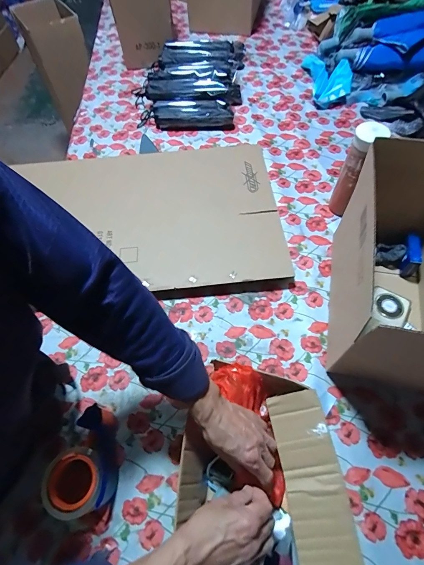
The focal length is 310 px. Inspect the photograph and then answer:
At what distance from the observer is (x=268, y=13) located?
1.464 meters

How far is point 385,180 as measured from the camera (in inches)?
24.95

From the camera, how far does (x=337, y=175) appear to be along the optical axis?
88.8cm

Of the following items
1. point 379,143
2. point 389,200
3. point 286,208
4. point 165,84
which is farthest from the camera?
point 165,84

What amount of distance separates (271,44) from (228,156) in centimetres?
70.8

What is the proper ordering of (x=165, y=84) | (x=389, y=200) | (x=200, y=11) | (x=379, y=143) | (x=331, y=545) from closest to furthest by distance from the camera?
(x=331, y=545) < (x=379, y=143) < (x=389, y=200) < (x=165, y=84) < (x=200, y=11)

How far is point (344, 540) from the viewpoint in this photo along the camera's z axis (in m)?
0.414

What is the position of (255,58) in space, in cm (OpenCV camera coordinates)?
(16.6, -86.0, 120.1)

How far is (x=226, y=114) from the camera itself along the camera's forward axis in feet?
3.209

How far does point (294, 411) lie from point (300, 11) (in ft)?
5.234

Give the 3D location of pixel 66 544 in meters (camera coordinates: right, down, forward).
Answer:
(-0.231, 0.415, 0.495)

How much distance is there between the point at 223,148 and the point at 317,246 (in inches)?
16.69

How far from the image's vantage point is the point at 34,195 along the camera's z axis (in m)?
0.323

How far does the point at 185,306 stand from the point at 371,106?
91.9 centimetres

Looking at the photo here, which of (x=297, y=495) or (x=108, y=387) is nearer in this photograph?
(x=297, y=495)

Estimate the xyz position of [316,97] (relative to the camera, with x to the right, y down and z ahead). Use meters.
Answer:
(0.349, -0.620, 1.045)

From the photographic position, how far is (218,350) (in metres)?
0.644

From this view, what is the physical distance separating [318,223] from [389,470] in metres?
0.542

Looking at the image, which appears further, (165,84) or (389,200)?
(165,84)

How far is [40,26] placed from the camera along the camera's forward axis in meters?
1.286

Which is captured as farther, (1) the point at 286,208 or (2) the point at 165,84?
(2) the point at 165,84

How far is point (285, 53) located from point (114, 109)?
0.707 meters

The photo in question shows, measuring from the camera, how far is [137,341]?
38.5 centimetres
